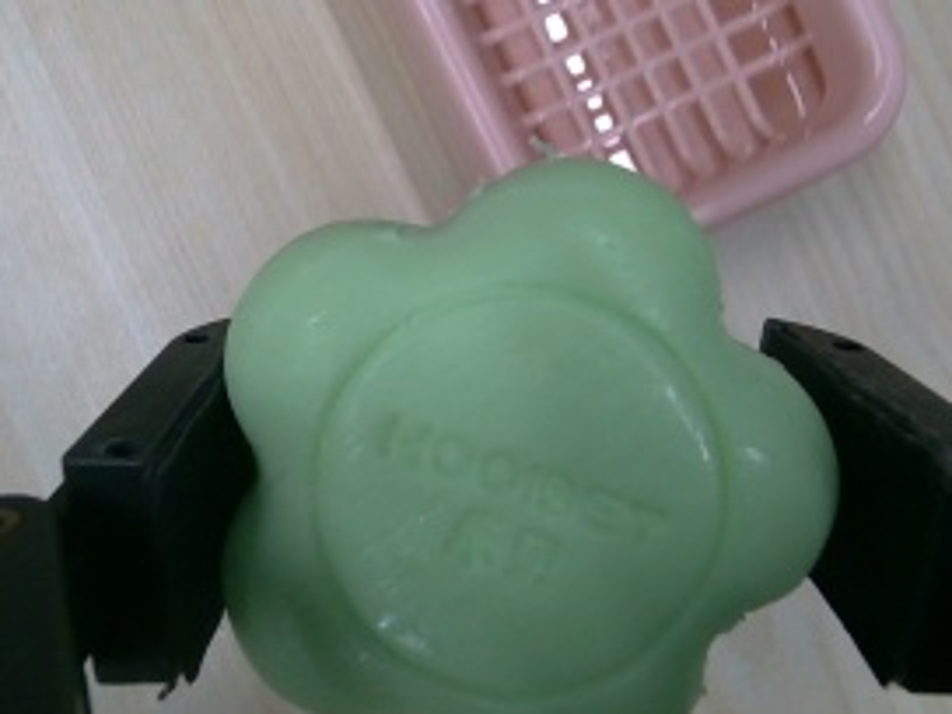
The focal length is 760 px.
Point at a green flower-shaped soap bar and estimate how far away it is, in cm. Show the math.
Position in the image: (544, 491)
Opposite edges: (253, 444), (827, 444)
Size in pixels = 827 - 253 = 574 px
Physical size ~ 5.4 cm
Distance = focal length * physical size / size in pixels = 760 * 5.4 / 574 = 7.1 cm
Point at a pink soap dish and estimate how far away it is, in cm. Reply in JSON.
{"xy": [649, 26], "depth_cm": 16.4}
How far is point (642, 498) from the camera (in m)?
0.07
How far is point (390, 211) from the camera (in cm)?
17.6
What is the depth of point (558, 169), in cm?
7.2
